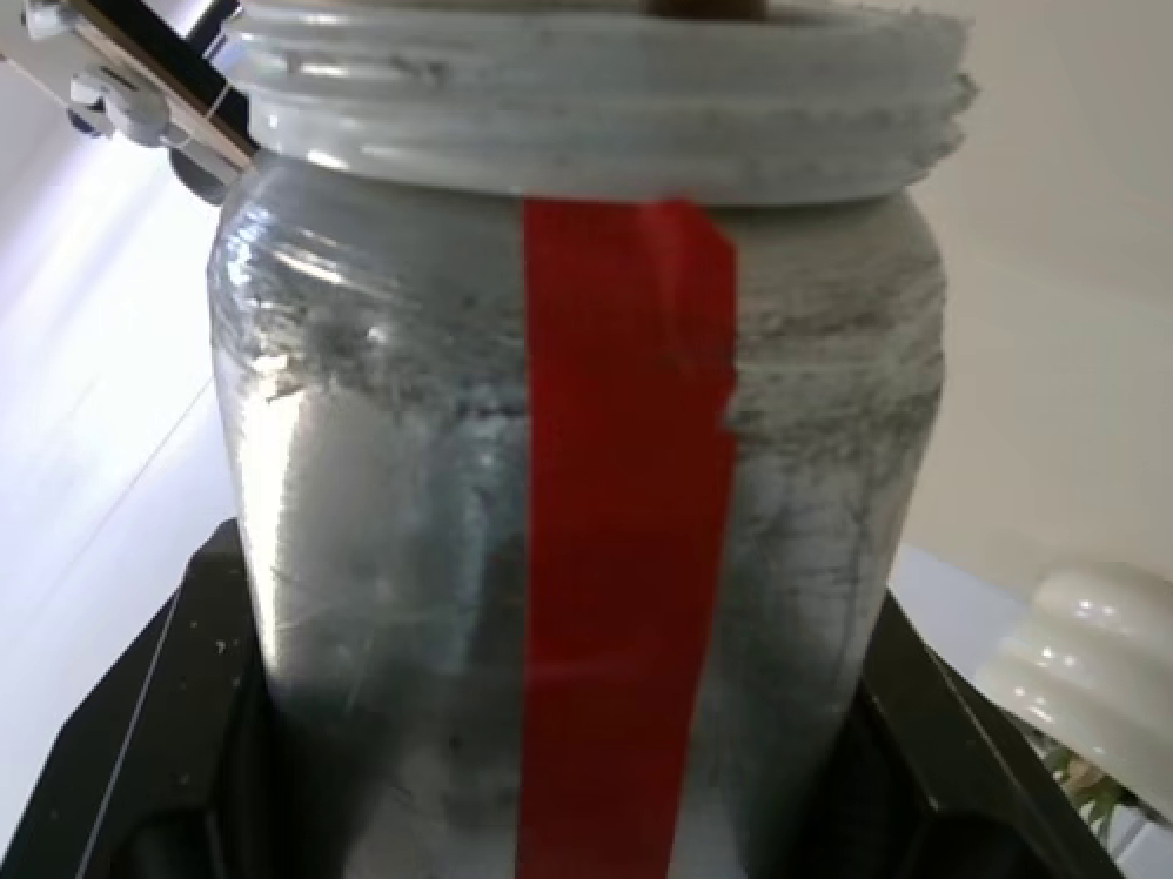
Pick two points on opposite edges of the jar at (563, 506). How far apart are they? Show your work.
Real size ~ 4.3 cm
Opposite edges: (237, 480), (896, 534)
Size in pixels = sqrt((896 - 237)**2 + (534 - 480)**2) = 661 px
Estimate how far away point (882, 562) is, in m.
0.060
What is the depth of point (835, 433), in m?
0.056
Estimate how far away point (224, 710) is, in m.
0.062
